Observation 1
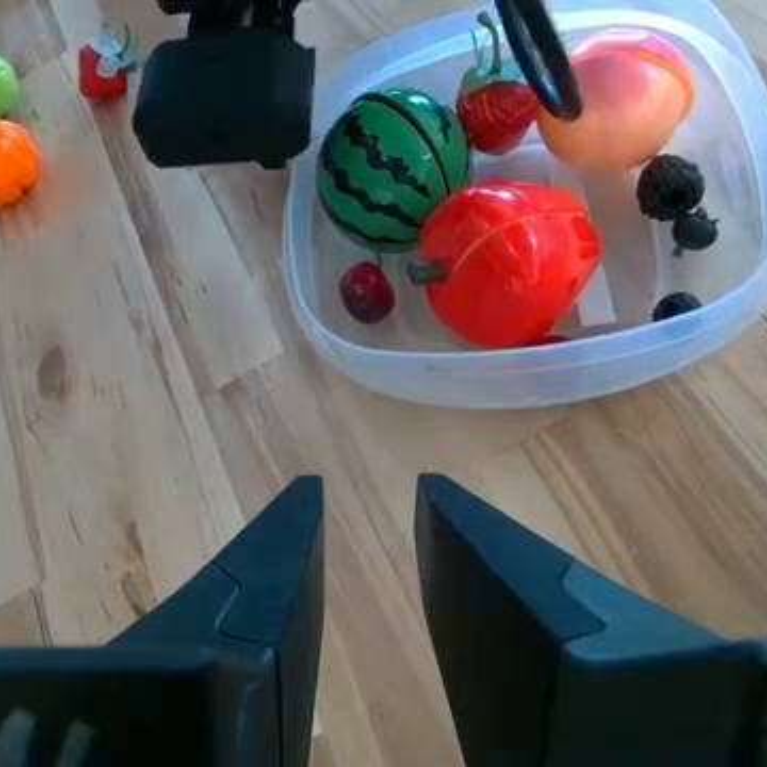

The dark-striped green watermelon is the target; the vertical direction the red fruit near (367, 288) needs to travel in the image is up.
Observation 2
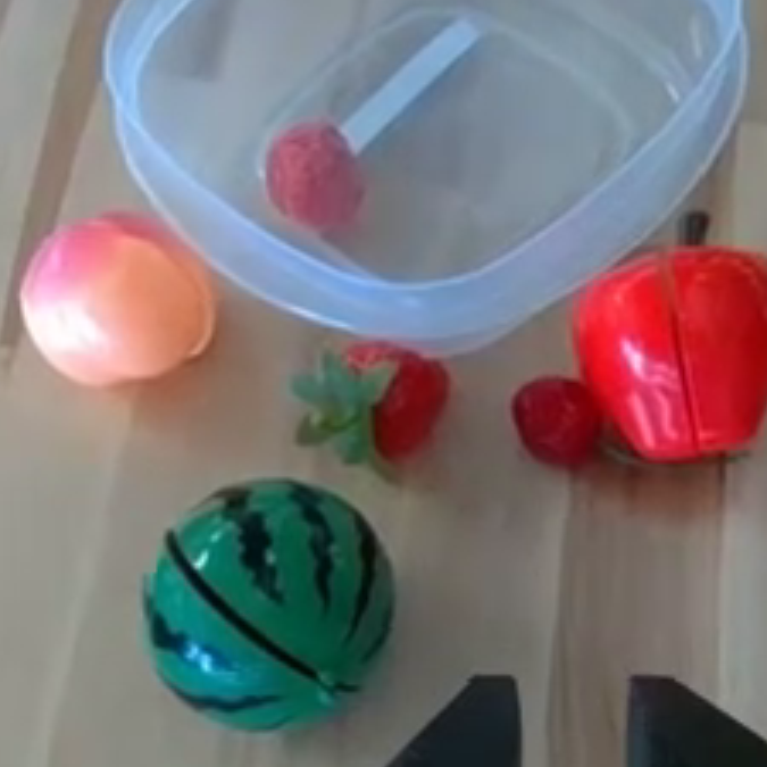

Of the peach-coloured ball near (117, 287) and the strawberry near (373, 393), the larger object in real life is the peach-coloured ball.
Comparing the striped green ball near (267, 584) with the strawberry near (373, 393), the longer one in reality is the striped green ball.
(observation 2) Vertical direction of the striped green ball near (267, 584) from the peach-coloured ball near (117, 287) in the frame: down
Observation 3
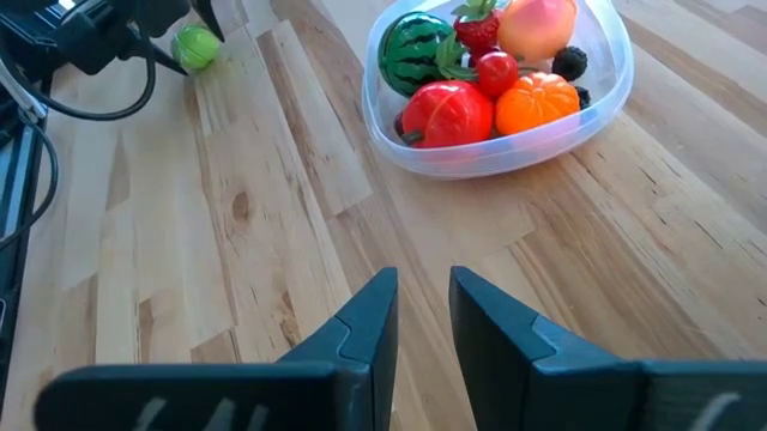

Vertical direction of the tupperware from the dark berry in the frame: down
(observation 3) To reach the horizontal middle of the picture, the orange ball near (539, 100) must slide left.
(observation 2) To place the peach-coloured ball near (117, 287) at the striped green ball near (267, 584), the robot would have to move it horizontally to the right in the image.
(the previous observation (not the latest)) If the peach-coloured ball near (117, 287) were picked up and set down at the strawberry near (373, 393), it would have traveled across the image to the right.
